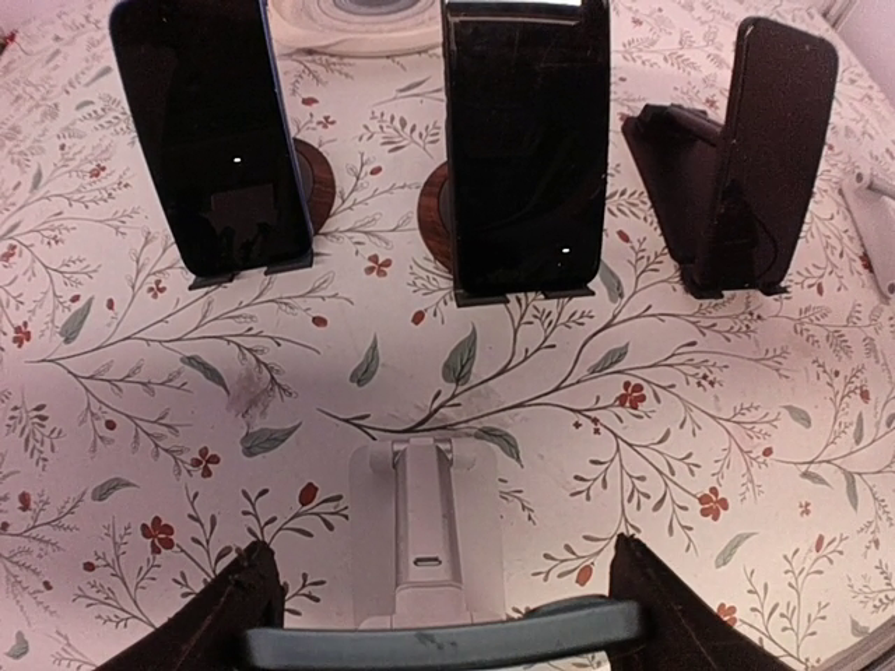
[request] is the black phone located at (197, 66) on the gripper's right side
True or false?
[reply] false
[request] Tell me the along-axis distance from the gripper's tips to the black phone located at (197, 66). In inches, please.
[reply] 5.2 in
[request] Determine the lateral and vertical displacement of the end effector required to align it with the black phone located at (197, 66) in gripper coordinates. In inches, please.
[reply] 4.1 in to the left, 4.6 in up
